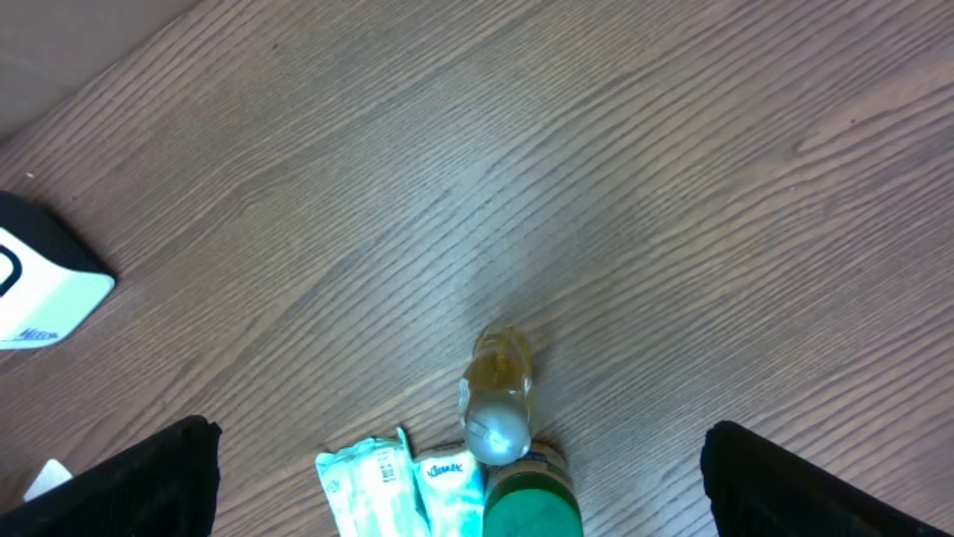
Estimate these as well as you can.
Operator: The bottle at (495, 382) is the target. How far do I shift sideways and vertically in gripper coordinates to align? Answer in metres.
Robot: right: 0.011 and down: 0.086
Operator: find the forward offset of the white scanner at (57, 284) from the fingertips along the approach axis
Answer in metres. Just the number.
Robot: 0.258
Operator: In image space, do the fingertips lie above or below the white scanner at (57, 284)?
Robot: below
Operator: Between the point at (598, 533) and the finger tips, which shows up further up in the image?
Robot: the finger tips
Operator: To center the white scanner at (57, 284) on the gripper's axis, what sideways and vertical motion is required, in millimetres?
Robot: left: 324 and down: 96
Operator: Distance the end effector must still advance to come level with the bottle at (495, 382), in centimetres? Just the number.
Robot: 12.9
